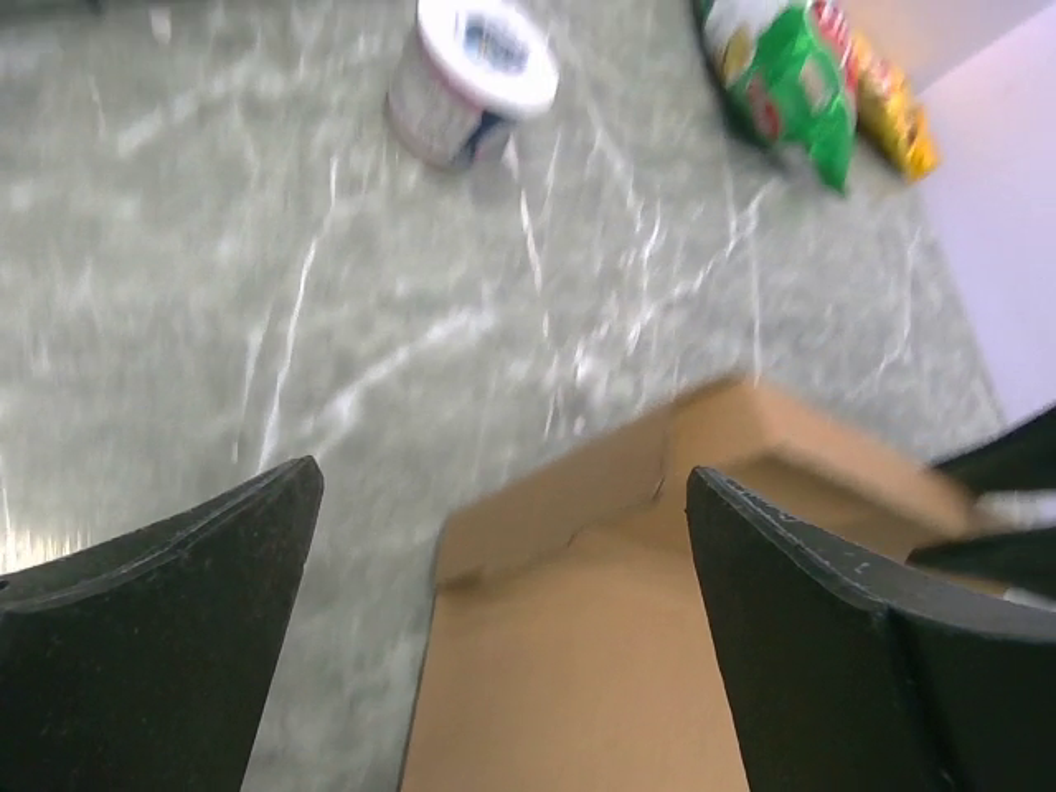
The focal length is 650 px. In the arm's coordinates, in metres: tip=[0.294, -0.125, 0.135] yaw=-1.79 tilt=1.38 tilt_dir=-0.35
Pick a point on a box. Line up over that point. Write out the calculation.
Box: pixel (570, 675)
Where the gripper would land: (327, 564)
Gap right in the picture ≈ 0.108 m
Gap up in the picture ≈ -0.033 m
Picture right, in the arm's axes = (cos(yaw), sin(yaw)) = (cos(-1.79), sin(-1.79)) = (-0.217, -0.976)
Picture up, in the arm's axes = (-sin(yaw), cos(yaw)) = (0.976, -0.217)
Move = gap right · picture right + gap up · picture up = 0.108 · (-0.217, -0.976) + (-0.033) · (0.976, -0.217) = (-0.056, -0.098) m
Target = tip + move = (0.294, -0.125) + (-0.056, -0.098) = (0.238, -0.223) m
Length of the move = √((-0.056)² + (-0.098)²) = 0.113 m
Lined up to begin with (within 0.02 m)? 0.113 ≥ 0.02, so no
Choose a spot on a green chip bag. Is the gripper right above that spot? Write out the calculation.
Green chip bag: pixel (779, 53)
Where the gripper would land: (327, 564)
Gap right in the picture ≈ 0.234 m
Gap up in the picture ≈ 0.371 m
Picture right, in the arm's axes = (cos(yaw), sin(yaw)) = (cos(-1.79), sin(-1.79)) = (-0.217, -0.976)
Picture up, in the arm's axes = (-sin(yaw), cos(yaw)) = (0.976, -0.217)
Move = gap right · picture right + gap up · picture up = 0.234 · (-0.217, -0.976) + 0.371 · (0.976, -0.217) = (0.311, -0.309) m
Target = tip + move = (0.294, -0.125) + (0.311, -0.309) = (0.605, -0.434) m
Length of the move = √(0.311² + (-0.309)²) = 0.438 m
Lined up (within 0.02 m)? 0.438 ≥ 0.02, so no
